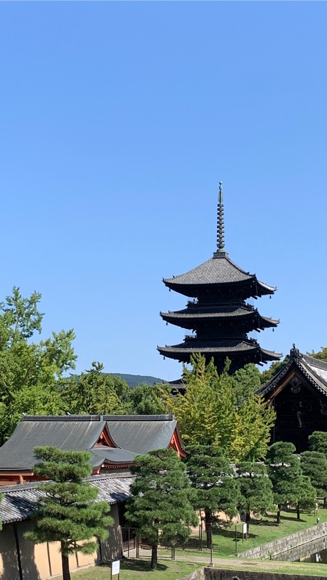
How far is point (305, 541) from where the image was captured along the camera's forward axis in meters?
36.8

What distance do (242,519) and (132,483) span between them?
1221 centimetres

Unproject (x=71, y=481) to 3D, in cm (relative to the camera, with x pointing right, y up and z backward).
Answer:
(-281, -585, -2316)

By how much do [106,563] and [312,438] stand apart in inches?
919

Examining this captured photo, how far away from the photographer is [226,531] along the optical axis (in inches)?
1403

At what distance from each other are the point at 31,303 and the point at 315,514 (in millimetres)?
22528

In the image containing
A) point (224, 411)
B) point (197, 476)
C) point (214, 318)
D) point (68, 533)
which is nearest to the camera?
point (68, 533)

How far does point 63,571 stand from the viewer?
23.0m

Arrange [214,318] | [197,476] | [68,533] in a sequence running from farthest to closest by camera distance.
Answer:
[214,318] > [197,476] > [68,533]

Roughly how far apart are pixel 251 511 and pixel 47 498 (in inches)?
733

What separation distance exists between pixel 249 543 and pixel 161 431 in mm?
9960

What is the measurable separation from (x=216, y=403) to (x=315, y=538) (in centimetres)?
890

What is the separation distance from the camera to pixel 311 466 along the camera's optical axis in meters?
43.3

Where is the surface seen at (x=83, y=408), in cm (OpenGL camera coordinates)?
(-557, -823, -5262)

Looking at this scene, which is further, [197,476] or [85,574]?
[197,476]

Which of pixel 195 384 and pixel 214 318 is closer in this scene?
pixel 195 384

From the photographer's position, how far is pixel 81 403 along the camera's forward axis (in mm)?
52750

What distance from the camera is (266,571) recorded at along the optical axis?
1040 inches

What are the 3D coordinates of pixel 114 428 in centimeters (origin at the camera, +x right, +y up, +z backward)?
(-280, -799, -4375)

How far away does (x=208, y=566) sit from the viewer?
26922 mm

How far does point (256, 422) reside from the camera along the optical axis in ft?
151

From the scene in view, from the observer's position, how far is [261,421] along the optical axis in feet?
156

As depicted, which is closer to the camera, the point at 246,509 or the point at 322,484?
the point at 246,509
